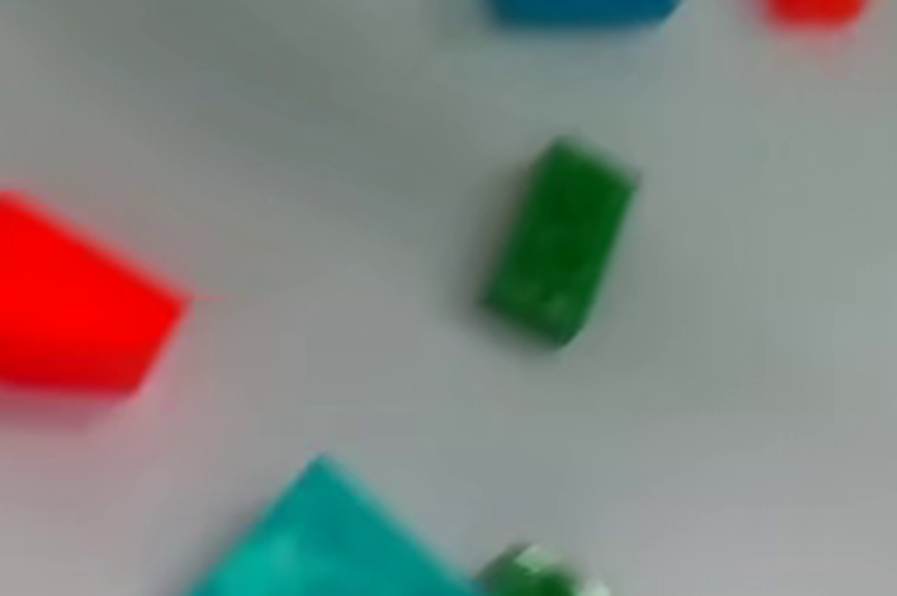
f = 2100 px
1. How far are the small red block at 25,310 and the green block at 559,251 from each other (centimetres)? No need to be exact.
Roughly 9 cm.
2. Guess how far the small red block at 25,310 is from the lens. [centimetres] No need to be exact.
Roughly 29 cm from the viewpoint.
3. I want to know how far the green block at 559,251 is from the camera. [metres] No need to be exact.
0.33 m from the camera.
